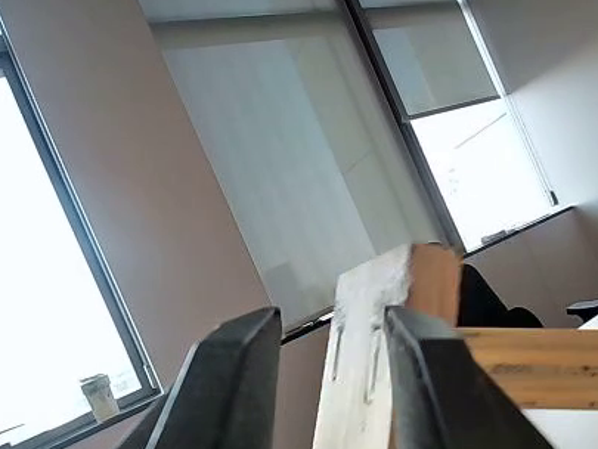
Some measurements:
In camera coordinates, the point at column 247, row 344 has a depth of 7 centimeters.
Between the point at column 154, row 421 and the point at column 247, row 344, the distance is 2 centimeters.
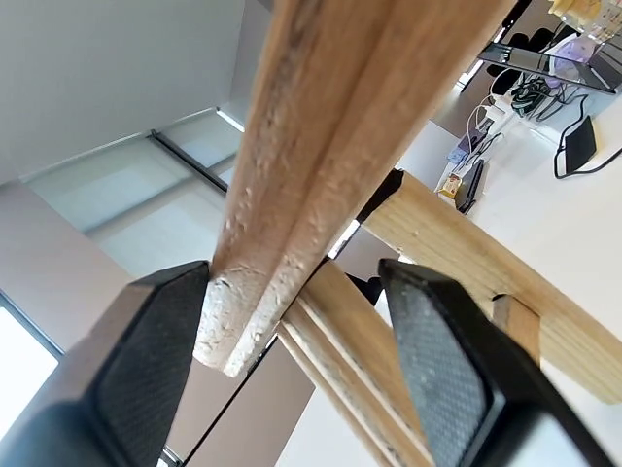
In camera coordinates, the point at column 295, row 248 has a depth of 9 centimeters.
Between the point at column 158, row 412 and the point at column 295, row 248, the distance is 5 centimeters.
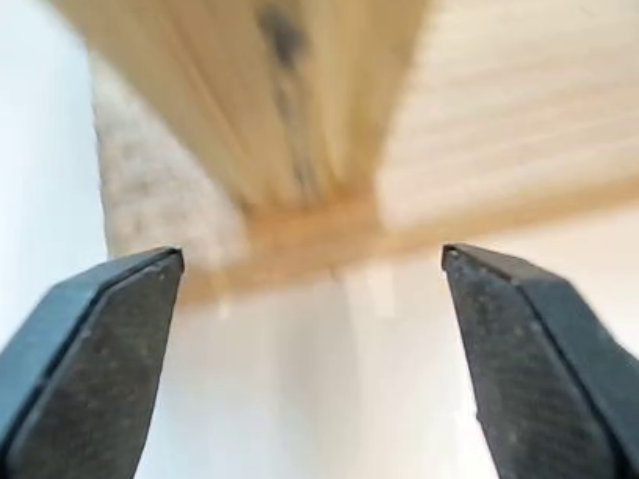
In camera coordinates, the point at column 111, row 293 has a depth of 7 centimeters.
Between the point at column 353, row 187 and the point at column 111, row 293, the distance is 8 centimeters.
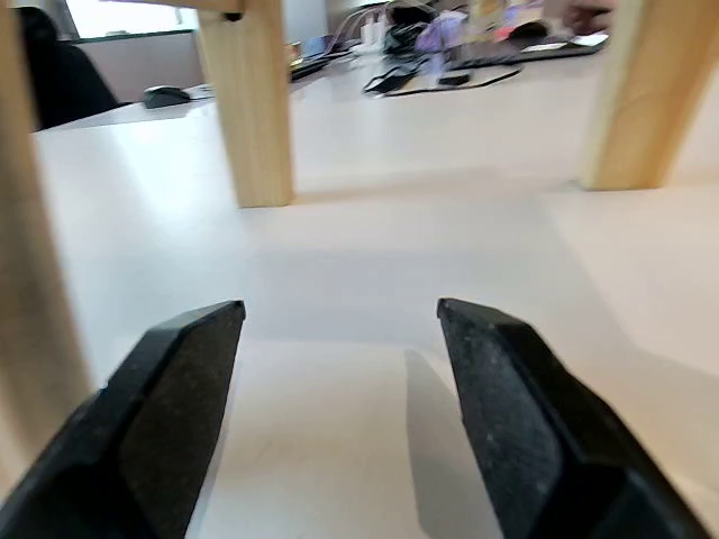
In camera coordinates, the point at column 471, row 387 has a depth of 8 centimeters.
Between the point at column 500, row 375 and the point at column 331, row 428, the distance is 5 centimeters.
